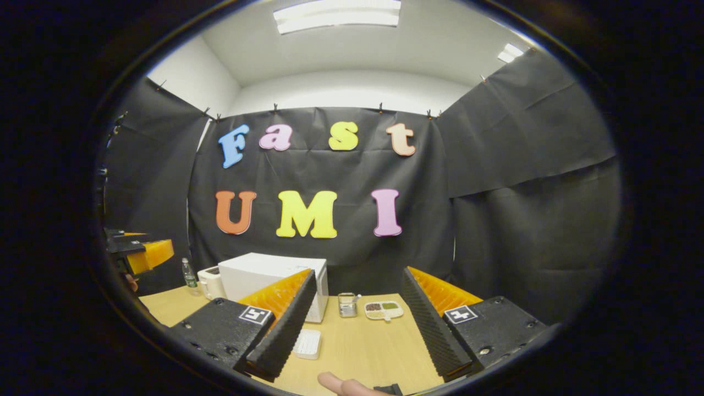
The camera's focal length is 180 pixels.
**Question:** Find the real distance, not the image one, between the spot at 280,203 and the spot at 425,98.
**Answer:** 1664 mm

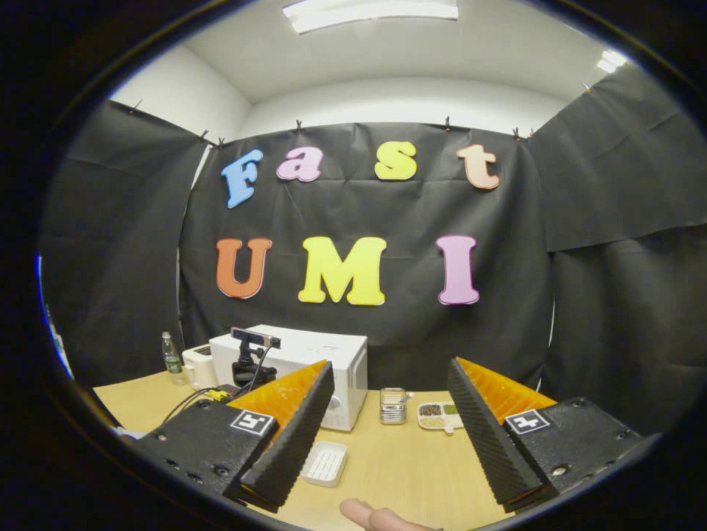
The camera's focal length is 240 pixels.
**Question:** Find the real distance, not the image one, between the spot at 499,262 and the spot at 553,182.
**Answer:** 523 mm

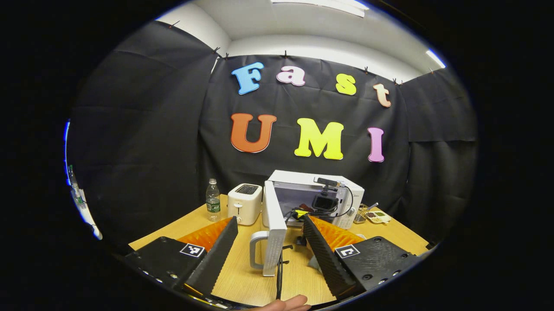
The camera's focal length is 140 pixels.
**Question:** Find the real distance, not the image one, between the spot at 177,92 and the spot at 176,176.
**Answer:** 599 mm

